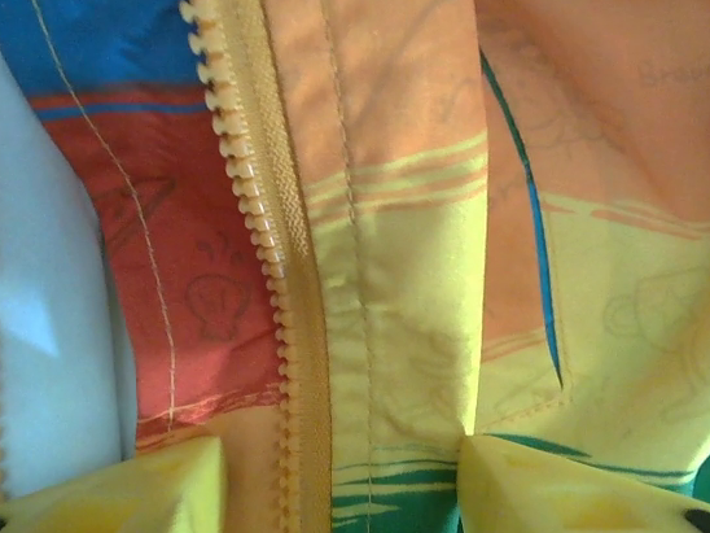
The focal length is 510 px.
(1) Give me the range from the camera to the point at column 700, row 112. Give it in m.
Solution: around 0.106 m
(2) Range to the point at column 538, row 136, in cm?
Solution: around 10.0 cm
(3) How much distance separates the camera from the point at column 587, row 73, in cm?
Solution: around 10.0 cm
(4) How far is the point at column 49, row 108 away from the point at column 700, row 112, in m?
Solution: around 0.119 m
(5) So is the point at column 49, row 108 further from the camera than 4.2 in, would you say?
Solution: no
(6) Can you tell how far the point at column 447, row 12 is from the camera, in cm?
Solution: around 7.2 cm
